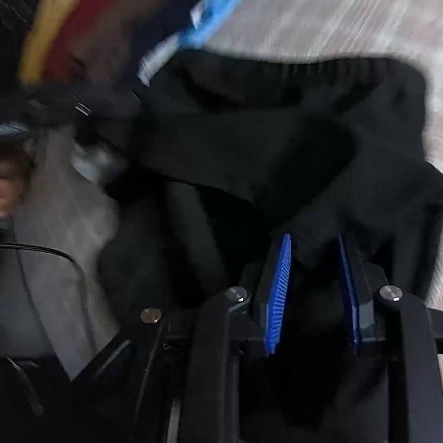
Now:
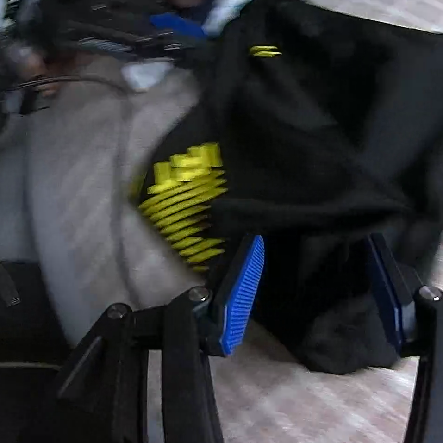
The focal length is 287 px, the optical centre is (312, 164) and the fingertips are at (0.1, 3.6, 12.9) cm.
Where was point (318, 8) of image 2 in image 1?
[235, 59]
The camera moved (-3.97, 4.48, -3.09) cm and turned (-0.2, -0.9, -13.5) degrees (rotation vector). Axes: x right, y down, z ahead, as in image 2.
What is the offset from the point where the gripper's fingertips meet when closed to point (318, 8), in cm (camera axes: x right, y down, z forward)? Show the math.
Match in image 1: (235, 59)
Lens distortion: too large to triangulate
Depth by eye ~ 23.2 cm
Right of the camera ~ 0.5 cm
Down from the camera ~ -14.1 cm
From the fingertips = (right, down, depth) - fingertips = (0.5, -14.1, 23.2) - (0.1, 3.6, 12.9) = (0.4, -17.7, 10.3) cm
Between the fingers? no
